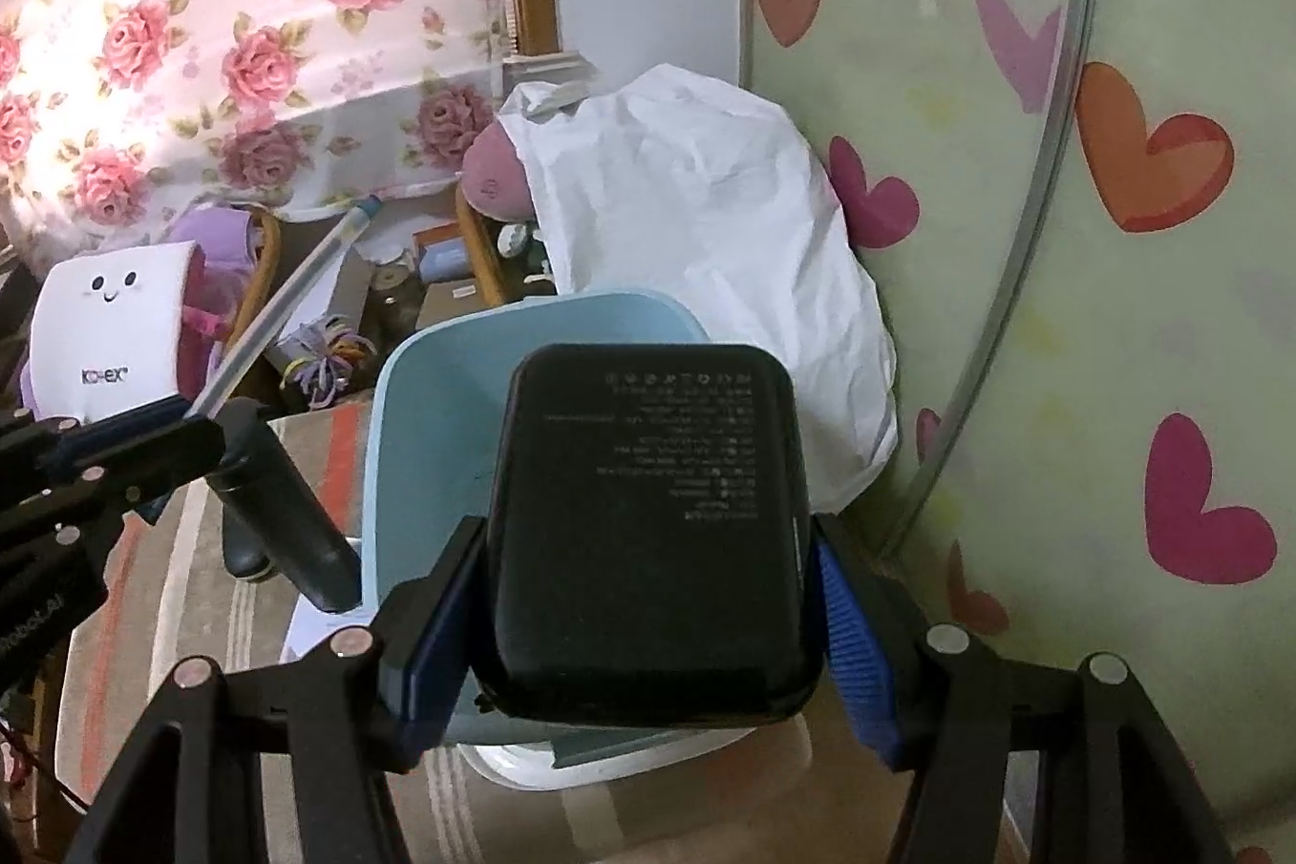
The light blue plastic basket has a depth from the camera of 47.9 cm.
From the black power bank at (648, 531) to the light blue plastic basket at (440, 392) it is 42.0 cm.
Edge to edge, the black power bank spans 5.7 cm.
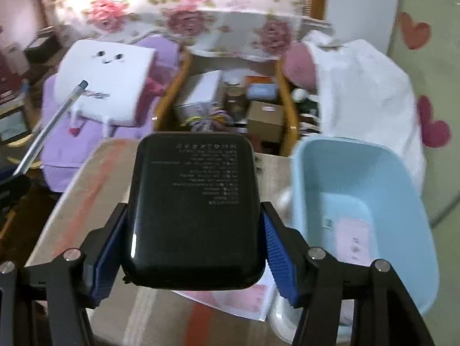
The light blue plastic basket has a depth from the camera of 42.8 cm.
From the light blue plastic basket at (361, 180) to the black power bank at (193, 230) it is 49.4 cm.
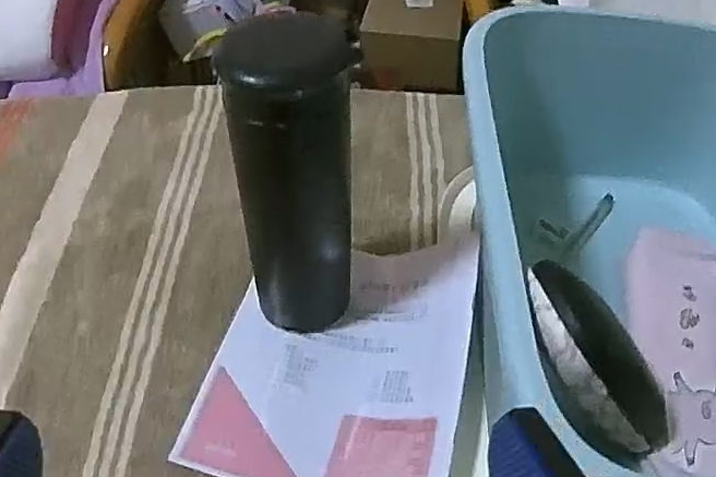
The black flask has a depth from the camera of 30.4 cm.
From the black flask at (283, 68) to the light blue bin at (702, 138) it is 35.7 cm.
